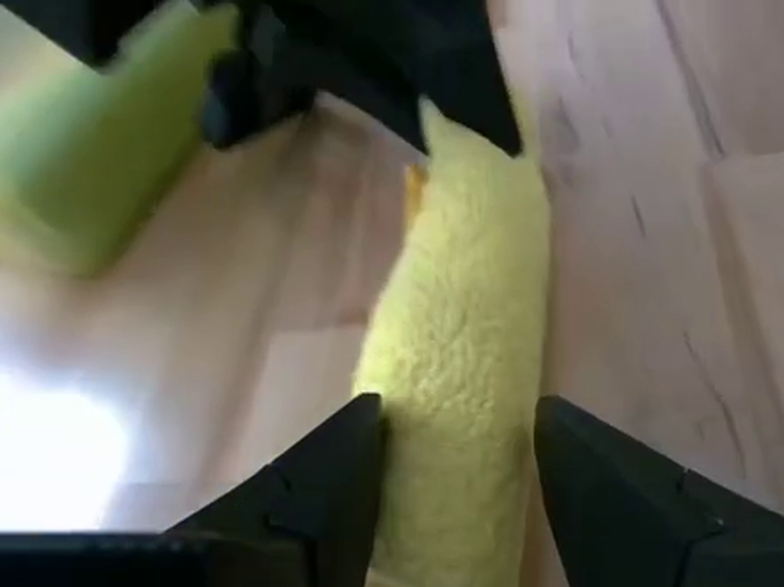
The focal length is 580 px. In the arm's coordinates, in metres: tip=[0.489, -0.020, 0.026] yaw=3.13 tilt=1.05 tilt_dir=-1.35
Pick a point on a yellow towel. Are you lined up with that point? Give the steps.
Yellow towel: at (453, 344)
Where the gripper would land if lowered vertically: (469, 424)
Offset right in the image: about -0.001 m
Offset up in the image: about 0.017 m
Image right, in the arm's axes = (cos(yaw), sin(yaw)) = (cos(3.13), sin(3.13)) = (-1.000, 0.012)
Image up, in the arm's axes = (-sin(yaw), cos(yaw)) = (-0.012, -1.000)
Move = offset right * image right + offset up * image up = -0.001 * (-1.000, 0.012) + 0.017 * (-0.012, -1.000) = (0.001, -0.017) m
Target = tip + move = (0.489, -0.020) + (0.001, -0.017) = (0.490, -0.037) m
Distance to move = sqrt(0.001^2 + (-0.017)^2) = 0.017 m
Lined up (within 0.02 m)? 0.017 < 0.02, so yes
